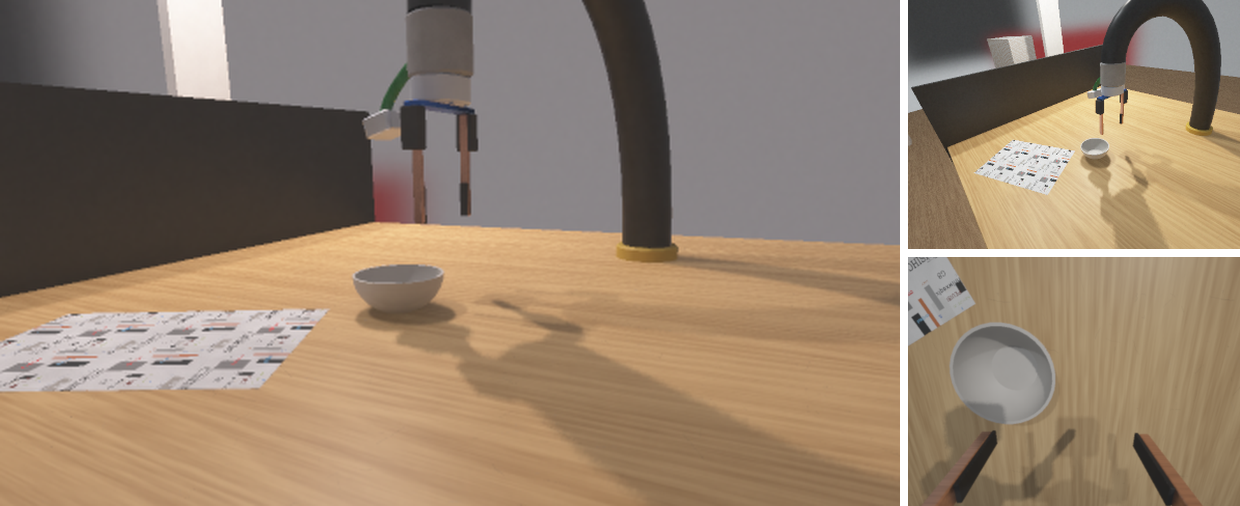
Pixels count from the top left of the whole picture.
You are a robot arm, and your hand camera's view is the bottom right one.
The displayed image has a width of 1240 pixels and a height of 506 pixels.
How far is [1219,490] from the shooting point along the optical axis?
0.832 feet

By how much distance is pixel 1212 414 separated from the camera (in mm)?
214

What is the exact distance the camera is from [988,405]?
178 mm

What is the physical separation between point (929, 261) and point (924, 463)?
261 millimetres

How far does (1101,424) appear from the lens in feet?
0.71

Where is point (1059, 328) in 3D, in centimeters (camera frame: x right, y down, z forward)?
(-1.6, -5.8, 17.7)

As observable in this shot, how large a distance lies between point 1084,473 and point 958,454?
0.18 metres

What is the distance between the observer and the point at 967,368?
0.550 feet

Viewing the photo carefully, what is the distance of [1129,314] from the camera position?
174mm

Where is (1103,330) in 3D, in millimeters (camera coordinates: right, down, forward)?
(32, -55, 179)

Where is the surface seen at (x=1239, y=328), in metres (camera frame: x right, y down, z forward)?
(0.173, -0.056, 0.180)

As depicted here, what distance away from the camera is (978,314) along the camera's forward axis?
0.562 feet

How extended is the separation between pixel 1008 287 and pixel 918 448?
0.822ft

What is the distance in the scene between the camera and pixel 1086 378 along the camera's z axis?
0.643ft

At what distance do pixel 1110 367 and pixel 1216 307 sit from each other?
0.398 feet

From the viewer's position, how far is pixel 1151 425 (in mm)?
218
